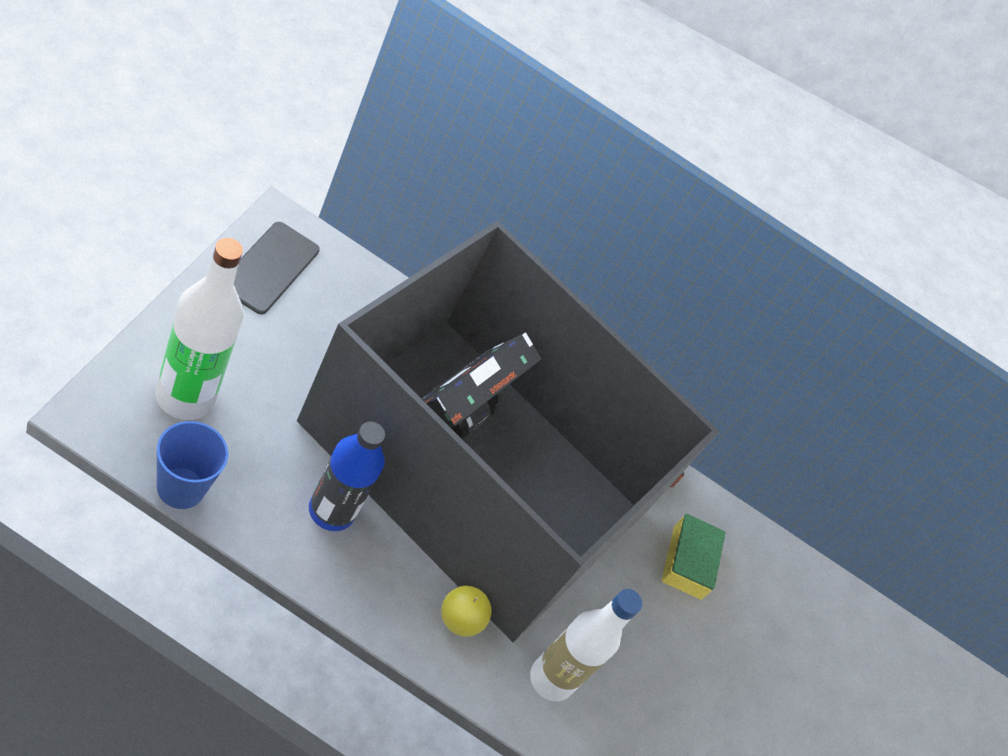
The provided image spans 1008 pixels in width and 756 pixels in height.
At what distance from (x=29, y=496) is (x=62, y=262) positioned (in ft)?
1.885

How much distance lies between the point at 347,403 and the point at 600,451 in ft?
1.273

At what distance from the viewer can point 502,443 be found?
1809 millimetres

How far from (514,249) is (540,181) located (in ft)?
1.267

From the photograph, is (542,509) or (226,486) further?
(542,509)

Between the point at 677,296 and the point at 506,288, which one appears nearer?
the point at 506,288

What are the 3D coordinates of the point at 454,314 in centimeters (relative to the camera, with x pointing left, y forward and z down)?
(7.0, 187.3, -9.0)

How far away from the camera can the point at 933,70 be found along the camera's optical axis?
13.046 ft

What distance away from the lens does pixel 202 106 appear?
3.227 meters

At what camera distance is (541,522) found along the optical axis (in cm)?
149.2

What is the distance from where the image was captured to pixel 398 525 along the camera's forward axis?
1.682m

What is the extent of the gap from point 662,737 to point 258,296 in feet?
2.582

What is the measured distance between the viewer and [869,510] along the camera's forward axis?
222.5cm

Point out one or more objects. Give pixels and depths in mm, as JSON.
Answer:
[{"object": "bottle", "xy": [202, 338], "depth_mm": 1520}]

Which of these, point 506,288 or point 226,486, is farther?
point 506,288

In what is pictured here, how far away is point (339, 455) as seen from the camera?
1543 mm

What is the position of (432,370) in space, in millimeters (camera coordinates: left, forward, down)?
(100, 1836, -10)

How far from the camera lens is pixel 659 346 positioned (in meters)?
2.199
